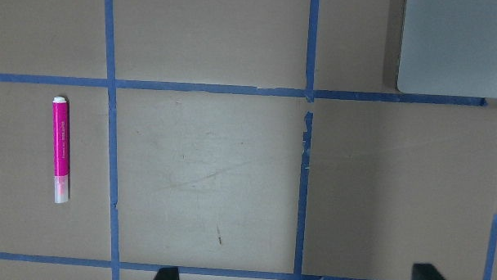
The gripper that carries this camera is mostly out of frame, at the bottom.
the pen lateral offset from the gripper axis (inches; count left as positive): 10.5
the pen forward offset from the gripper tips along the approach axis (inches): 12.3
